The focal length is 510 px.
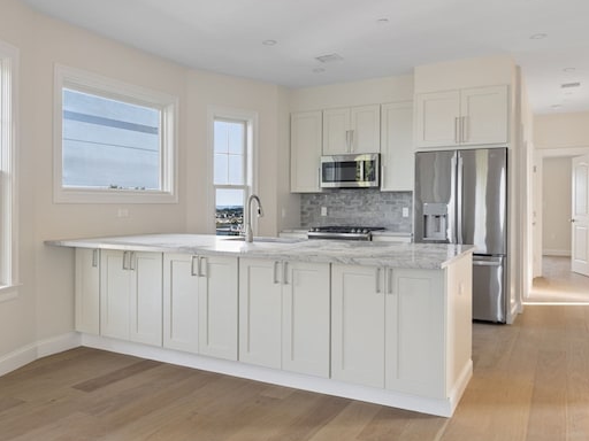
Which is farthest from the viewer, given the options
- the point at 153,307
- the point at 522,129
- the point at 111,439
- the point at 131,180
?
the point at 522,129

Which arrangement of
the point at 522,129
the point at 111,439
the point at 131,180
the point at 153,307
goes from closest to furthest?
the point at 111,439 → the point at 153,307 → the point at 131,180 → the point at 522,129

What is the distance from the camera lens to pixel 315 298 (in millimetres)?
3125

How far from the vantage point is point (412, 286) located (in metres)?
2.86

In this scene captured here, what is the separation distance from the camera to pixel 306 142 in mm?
6415

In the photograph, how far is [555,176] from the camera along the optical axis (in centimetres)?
1195

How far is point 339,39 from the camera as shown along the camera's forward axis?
462 cm

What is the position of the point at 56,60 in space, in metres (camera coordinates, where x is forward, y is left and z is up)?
(4.01, 1.90, 1.28)

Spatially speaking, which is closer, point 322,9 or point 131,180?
point 322,9

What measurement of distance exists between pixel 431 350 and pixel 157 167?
3.41 m

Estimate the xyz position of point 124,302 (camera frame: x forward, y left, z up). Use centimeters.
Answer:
(389, 130, -63)

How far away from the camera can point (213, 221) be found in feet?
18.6

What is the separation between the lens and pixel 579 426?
2.77m

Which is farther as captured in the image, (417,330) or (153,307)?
(153,307)

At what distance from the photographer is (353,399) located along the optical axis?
3073 millimetres

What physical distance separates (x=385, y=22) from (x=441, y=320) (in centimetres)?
255

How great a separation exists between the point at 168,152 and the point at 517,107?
365 cm

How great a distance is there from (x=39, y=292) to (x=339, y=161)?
3641 mm

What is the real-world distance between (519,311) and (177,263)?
3.95 metres

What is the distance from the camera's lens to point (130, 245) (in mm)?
3671

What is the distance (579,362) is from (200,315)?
282 cm

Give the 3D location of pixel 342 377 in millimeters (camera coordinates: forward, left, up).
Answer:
(3052, -281, -929)

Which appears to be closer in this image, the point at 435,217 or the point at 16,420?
the point at 16,420
